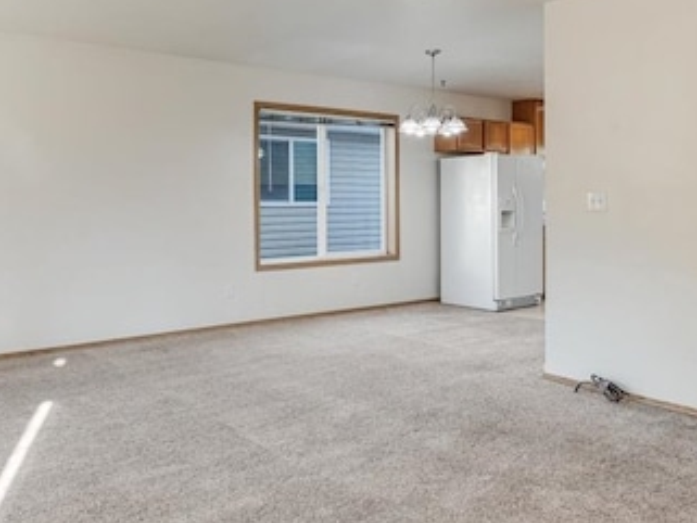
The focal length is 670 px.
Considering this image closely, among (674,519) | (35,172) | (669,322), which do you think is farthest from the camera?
(35,172)

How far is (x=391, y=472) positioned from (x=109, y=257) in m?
3.47

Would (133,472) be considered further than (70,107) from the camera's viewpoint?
No

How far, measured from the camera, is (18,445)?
10.8 feet

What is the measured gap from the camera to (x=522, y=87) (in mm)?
8142

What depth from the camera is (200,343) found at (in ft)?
18.9

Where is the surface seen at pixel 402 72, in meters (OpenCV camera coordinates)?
(0.54, -1.98, 7.02)

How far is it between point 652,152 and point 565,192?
23.4 inches

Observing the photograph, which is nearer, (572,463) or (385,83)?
(572,463)

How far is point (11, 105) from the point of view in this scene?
4946 millimetres

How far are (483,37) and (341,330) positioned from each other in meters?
2.90

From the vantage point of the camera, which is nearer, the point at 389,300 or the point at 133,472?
the point at 133,472

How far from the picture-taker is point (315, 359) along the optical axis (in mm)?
5319

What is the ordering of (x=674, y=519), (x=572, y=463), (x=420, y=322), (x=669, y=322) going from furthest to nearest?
(x=420, y=322) → (x=669, y=322) → (x=572, y=463) → (x=674, y=519)

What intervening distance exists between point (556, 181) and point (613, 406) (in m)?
1.47

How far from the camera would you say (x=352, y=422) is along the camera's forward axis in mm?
3836

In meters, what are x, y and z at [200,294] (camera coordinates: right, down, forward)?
(-1.41, 0.31, 6.24)

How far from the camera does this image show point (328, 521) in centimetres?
264

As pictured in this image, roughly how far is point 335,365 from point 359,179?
3176 millimetres

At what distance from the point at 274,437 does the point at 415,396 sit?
115 cm

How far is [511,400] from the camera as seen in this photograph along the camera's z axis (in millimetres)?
4329

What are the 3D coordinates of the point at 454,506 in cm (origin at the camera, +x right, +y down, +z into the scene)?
(41, 98, 281)

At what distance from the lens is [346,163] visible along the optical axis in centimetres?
762
